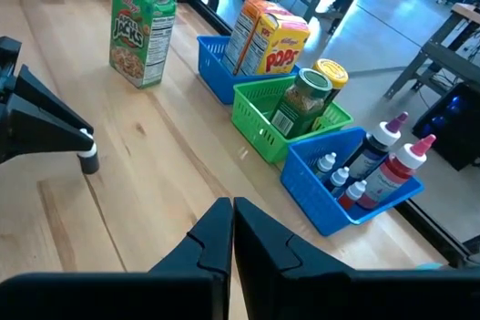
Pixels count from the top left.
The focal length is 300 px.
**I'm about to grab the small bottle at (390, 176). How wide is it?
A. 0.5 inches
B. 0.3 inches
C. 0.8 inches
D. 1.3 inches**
D

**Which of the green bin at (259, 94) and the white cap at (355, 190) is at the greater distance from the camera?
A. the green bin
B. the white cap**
A

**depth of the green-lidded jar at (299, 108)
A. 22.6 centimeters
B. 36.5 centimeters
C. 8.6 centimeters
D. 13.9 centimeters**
B

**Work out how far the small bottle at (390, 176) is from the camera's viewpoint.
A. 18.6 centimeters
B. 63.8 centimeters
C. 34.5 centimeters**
C

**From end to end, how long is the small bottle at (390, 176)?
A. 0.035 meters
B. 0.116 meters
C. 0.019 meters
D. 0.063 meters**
B

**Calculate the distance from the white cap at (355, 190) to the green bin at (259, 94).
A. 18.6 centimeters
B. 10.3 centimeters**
A

